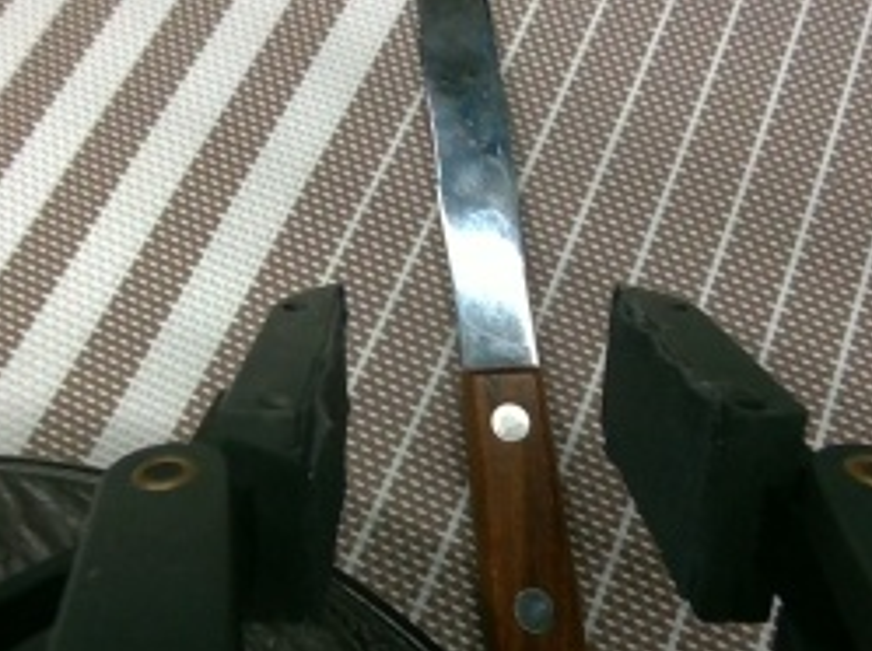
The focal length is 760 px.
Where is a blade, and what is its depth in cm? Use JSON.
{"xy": [460, 54], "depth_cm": 14.8}
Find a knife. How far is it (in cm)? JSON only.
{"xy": [527, 575], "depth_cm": 9.5}
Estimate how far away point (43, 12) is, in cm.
16.1
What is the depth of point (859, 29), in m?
0.152
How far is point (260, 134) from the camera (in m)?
0.148
